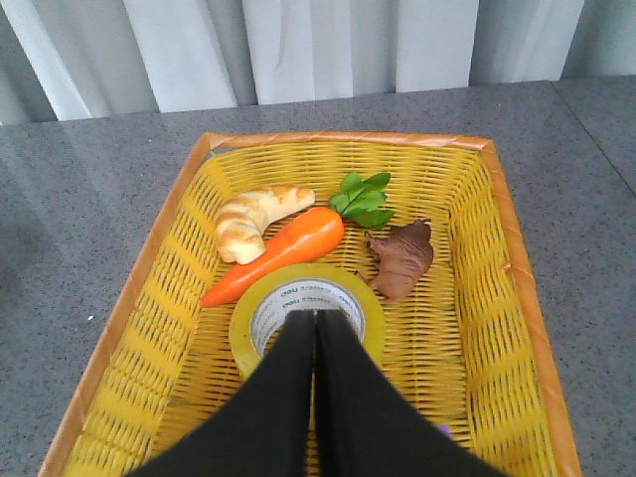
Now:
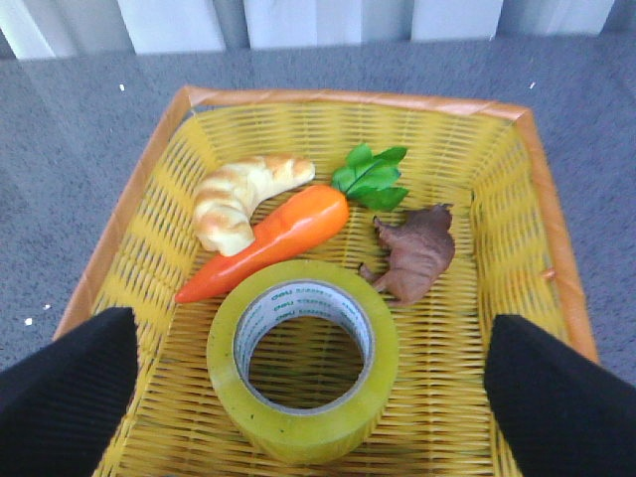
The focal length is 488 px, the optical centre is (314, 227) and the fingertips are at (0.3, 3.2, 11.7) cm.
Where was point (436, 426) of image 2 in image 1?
[421, 397]
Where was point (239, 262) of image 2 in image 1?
[254, 271]
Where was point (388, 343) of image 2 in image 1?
[376, 321]
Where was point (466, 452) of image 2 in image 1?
[447, 416]
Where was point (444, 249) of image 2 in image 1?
[424, 255]
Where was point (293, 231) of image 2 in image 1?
[298, 244]
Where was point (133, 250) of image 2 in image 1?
[167, 261]
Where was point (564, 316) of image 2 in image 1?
[519, 296]
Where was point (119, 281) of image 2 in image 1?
[156, 284]
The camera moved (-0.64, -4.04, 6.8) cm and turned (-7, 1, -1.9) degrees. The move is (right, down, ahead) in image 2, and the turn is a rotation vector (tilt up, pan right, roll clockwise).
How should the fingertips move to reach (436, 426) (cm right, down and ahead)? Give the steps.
Match in image 1: (421, 397)
Lens distortion: small
With the camera's turn undone = (421, 397) rotated by (7, -1, 1.9) degrees = (404, 335)
Parallax in y = 335 - 426 = -91 px
Pixels from centre = 335 - 227 = 108 px
Depth = (focal length * move down - pixels from centre * move ahead) / parallax = (488 * (-4.04) - 108 * 6.8) / (-91) = (-1971.52 - 734.4) / (-91) = -2705.92 / (-91) = 29.7 cm
Right of the camera ~ 7.3 cm
Down from the camera ~ 12.0 cm
Offset = (right, down, depth) - fingertips = (7.3, 12.0, 29.7) - (0.3, 3.2, 11.7) = (7.0, 8.8, 18.0) cm
Between the fingers? no
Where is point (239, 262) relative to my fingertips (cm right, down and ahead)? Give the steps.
Match in image 1: (254, 271)
Lens distortion: small
With the camera's turn undone = (254, 271) rotated by (7, -1, 1.9) degrees = (245, 209)
Parallax in y = 209 - 262 = -53 px
Pixels from centre = 209 - 227 = -18 px
Depth = (focal length * move down - pixels from centre * move ahead) / parallax = (488 * (-4.04) - (-18) * 6.8) / (-53) = (-1971.52 - (-122.4)) / (-53) = -1849.12 / (-53) = 34.9 cm
Right of the camera = (x - centre x) * depth / focal length = (239 - 314) * 34.9 / 488 = -5.4 cm
Down from the camera = (y - centre y) * depth / focal length = (262 - 227) * 34.9 / 488 = 2.5 cm
Offset = (right, down, depth) - fingertips = (-5.4, 2.5, 34.9) - (0.3, 3.2, 11.7) = (-5.7, -0.7, 23.2) cm
Between the fingers? no
